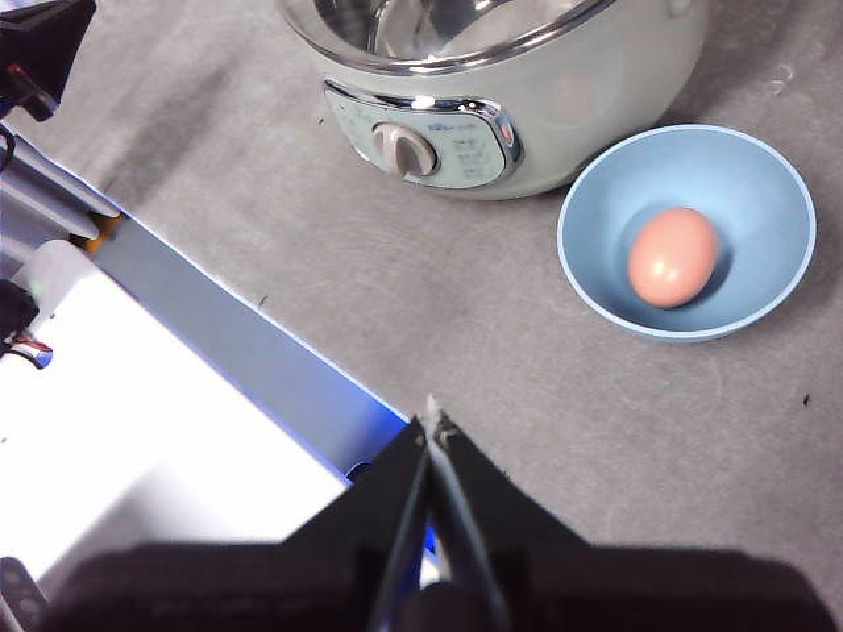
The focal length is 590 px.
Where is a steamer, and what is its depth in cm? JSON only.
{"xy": [580, 92], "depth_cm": 30.4}
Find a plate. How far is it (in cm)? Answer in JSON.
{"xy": [764, 212], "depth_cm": 32.0}
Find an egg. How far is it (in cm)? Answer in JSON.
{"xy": [672, 257], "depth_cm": 31.5}
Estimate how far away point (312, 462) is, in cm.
38.4
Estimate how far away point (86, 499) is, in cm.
42.3
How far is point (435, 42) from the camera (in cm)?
43.0
